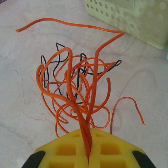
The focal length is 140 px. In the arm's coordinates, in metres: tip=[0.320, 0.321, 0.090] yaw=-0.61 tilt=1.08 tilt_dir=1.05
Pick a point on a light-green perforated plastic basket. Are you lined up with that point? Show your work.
Light-green perforated plastic basket: pixel (133, 17)
Spot straight below the gripper: (100, 153)
Error right in the picture ≈ 0.067 m
Error up in the picture ≈ 0.176 m
Picture right, in the arm's axes = (cos(yaw), sin(yaw)) = (cos(-0.61), sin(-0.61)) = (0.820, -0.573)
Picture up, in the arm's axes = (-sin(yaw), cos(yaw)) = (0.573, 0.820)
Move = error right · picture right + error up · picture up = 0.067 · (0.820, -0.573) + 0.176 · (0.573, 0.820) = (0.156, 0.106) m
Goal = tip + move = (0.320, 0.321) + (0.156, 0.106) = (0.476, 0.427) m
Length of the move = √(0.156² + 0.106²) = 0.189 m
Lined up (within 0.02 m)? 0.189 ≥ 0.02, so no
